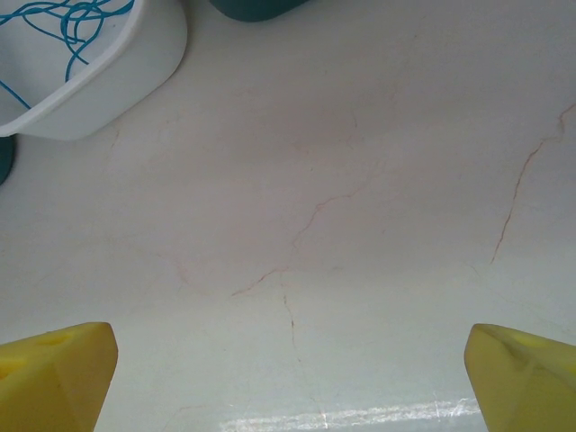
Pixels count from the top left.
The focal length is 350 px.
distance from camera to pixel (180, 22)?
9.0in

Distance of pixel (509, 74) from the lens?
7.7in

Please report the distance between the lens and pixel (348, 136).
8.6in

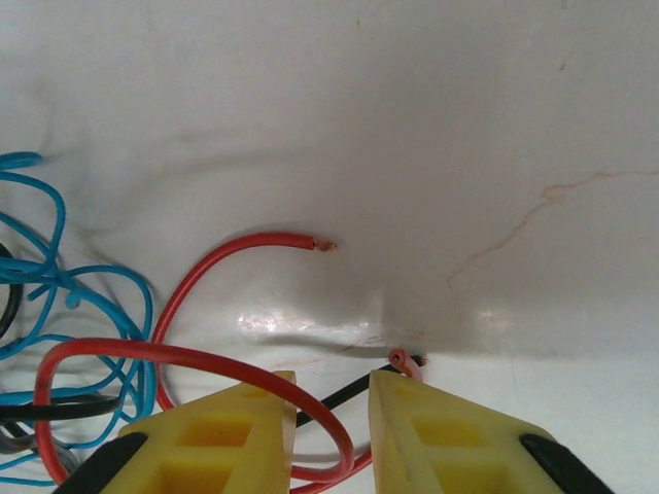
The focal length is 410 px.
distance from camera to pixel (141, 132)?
3.8in

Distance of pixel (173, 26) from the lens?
3.4in

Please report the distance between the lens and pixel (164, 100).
3.7in

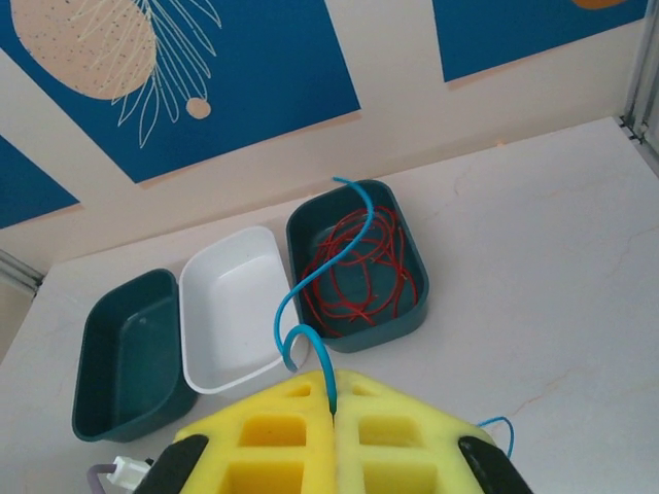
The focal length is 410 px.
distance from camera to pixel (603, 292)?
17.9in

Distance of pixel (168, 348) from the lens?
24.5in

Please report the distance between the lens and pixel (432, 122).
24.7in

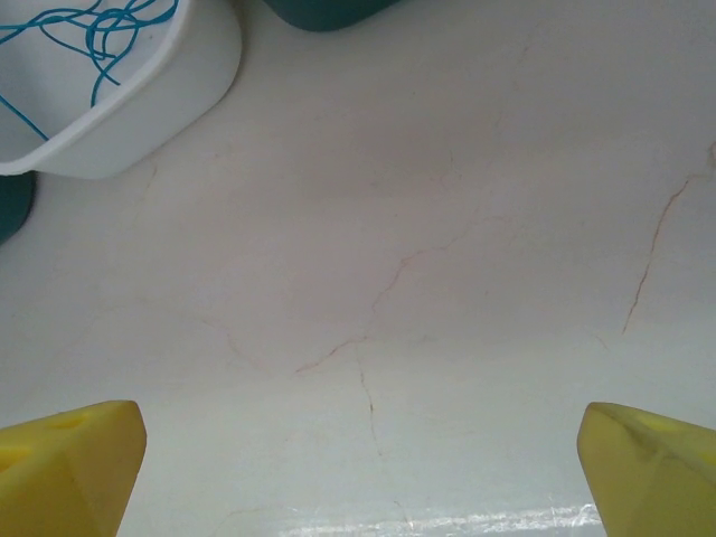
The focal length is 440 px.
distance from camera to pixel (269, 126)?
9.6in

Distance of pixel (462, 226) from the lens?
8.4in

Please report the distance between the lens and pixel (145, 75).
7.5in

